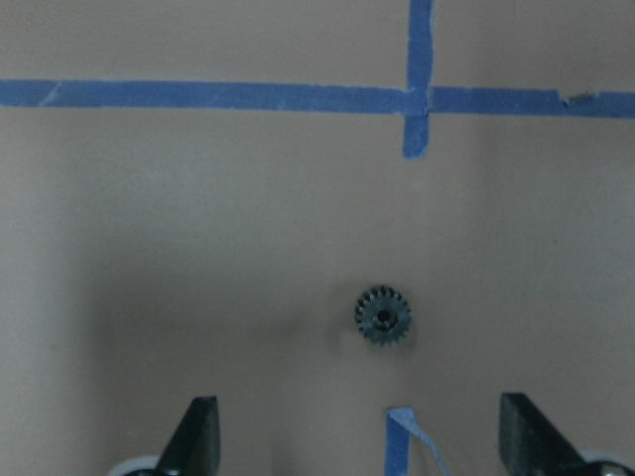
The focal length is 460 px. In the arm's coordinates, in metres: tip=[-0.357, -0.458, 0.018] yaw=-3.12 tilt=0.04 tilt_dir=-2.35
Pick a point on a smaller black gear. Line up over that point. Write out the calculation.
Smaller black gear: pixel (382, 311)
Going straight down, the gripper lands at: (348, 373)
Gap right in the picture ≈ 0.014 m
Gap up in the picture ≈ 0.026 m
Picture right, in the arm's axes = (cos(yaw), sin(yaw)) = (cos(-3.12), sin(-3.12)) = (-1.000, -0.022)
Picture up, in the arm's axes = (-sin(yaw), cos(yaw)) = (0.022, -1.000)
Move = gap right · picture right + gap up · picture up = 0.014 · (-1.000, -0.022) + 0.026 · (0.022, -1.000) = (-0.013, -0.026) m
Goal = tip + move = (-0.357, -0.458) + (-0.013, -0.026) = (-0.370, -0.484) m
Length of the move = √((-0.013)² + (-0.026)²) = 0.029 m
Lined up before the move (within 0.02 m)? 0.029 ≥ 0.02, so no
